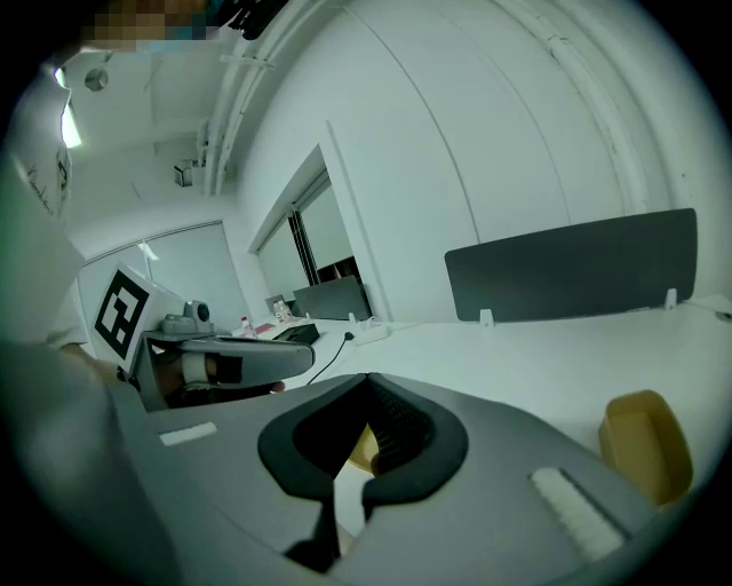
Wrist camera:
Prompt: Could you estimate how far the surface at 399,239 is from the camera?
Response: The distance from the camera to the surface at 399,239 comes out to 69.9 centimeters.

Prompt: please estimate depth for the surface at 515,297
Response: The camera sees the surface at 515,297 at a depth of 39.0 centimeters.

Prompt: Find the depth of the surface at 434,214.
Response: Seen from the camera, the surface at 434,214 lies at a depth of 57.6 centimeters.

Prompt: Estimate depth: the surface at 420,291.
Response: From the viewpoint of this photo, the surface at 420,291 is 71.7 centimeters away.

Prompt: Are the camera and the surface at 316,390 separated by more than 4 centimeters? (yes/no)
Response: yes

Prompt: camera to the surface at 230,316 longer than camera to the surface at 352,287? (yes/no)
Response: yes

